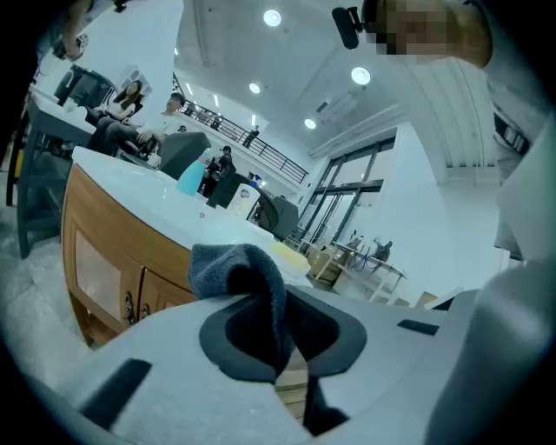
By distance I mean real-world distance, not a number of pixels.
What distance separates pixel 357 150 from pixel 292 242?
4.477m

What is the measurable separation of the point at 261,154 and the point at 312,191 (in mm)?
2855

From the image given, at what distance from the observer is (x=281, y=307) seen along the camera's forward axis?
0.287 ft

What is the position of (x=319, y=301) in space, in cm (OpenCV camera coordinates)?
(2.7, 5.3, 7.5)

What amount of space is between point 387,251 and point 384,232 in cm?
103.1

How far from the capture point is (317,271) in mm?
2127

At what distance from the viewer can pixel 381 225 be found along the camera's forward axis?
6.909 feet

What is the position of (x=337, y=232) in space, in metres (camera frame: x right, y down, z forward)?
(1.617, 0.344, 3.361)

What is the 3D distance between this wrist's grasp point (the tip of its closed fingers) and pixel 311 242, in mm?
4223

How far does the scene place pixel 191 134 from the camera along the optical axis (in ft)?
2.147

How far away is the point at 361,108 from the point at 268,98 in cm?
340.5

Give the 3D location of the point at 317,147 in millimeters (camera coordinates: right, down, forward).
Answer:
(1942, -3537, 5789)

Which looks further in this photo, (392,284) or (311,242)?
(311,242)

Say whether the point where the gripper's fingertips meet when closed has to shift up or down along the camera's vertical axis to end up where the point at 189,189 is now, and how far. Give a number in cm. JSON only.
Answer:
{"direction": "up", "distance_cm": 16.5}

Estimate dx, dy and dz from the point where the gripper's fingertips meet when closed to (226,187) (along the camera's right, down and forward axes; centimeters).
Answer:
(-20.6, -17.9, 37.2)

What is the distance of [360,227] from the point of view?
9.343 feet

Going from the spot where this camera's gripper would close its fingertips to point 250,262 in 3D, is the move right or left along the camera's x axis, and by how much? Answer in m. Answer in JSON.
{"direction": "left", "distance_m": 0.028}

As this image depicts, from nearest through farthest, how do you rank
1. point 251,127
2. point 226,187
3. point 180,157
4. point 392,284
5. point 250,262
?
point 250,262 < point 226,187 < point 180,157 < point 392,284 < point 251,127

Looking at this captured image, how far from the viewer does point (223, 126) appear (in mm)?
4806

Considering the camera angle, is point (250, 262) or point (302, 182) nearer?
point (250, 262)

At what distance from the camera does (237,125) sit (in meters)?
4.912

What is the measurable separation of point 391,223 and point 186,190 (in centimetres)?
283.4

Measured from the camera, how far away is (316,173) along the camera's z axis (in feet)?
18.699

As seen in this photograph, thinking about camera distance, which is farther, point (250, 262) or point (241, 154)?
point (241, 154)

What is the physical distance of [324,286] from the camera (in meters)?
2.057

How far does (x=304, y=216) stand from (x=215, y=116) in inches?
229.55

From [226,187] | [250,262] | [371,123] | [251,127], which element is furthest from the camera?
[251,127]
